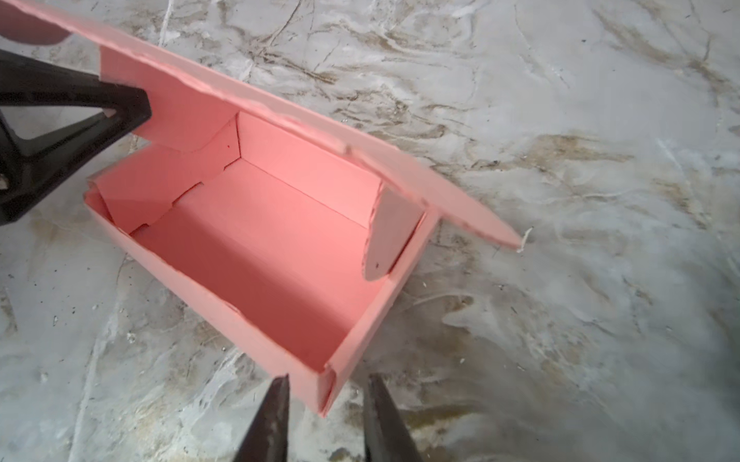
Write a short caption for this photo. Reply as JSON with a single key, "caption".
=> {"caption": "An open, empty pink box on a marbled surface"}
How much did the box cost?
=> The photo doesn't show what the box cost, so I can't tell.
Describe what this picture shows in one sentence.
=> An empty pink box with its lid raised sits on a grey and brown marbled surface, with black gripper parts visible at the left and bottom edges.
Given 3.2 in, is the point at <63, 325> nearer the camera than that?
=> no
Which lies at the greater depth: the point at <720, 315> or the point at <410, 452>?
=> the point at <720, 315>
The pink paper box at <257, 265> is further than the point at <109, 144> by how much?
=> 2.1 in
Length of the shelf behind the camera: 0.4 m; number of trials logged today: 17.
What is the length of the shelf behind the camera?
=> 0.4 m
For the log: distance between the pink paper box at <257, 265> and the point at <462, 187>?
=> 5.5 in
